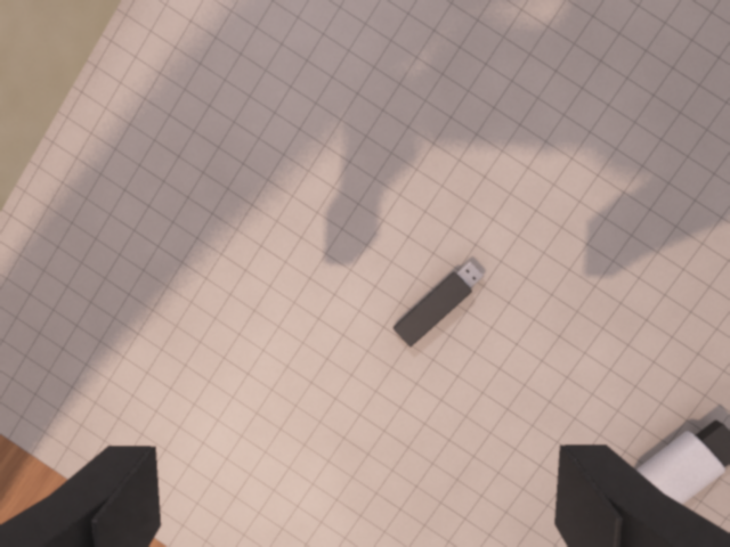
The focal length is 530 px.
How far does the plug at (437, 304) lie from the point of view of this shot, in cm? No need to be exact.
Looks like 20 cm.

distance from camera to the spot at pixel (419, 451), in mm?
Maybe 213 mm.

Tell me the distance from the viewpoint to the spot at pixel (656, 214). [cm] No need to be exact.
20 cm.

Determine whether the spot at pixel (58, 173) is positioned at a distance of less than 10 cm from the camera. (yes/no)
no

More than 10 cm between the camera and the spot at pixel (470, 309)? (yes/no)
yes

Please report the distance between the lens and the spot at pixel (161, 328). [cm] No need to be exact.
Its depth is about 22 cm.

